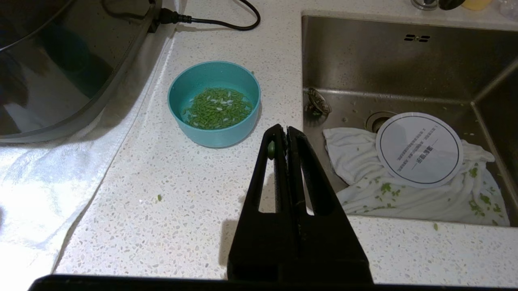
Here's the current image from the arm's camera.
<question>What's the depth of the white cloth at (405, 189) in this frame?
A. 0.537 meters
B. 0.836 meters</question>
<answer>A.</answer>
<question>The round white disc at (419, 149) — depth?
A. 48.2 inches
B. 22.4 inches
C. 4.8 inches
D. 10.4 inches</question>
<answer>B.</answer>
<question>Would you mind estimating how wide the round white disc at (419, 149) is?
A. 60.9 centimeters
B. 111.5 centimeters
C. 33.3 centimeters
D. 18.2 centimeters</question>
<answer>D.</answer>
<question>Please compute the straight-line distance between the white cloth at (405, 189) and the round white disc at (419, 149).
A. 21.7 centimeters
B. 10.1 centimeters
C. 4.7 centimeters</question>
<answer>B.</answer>
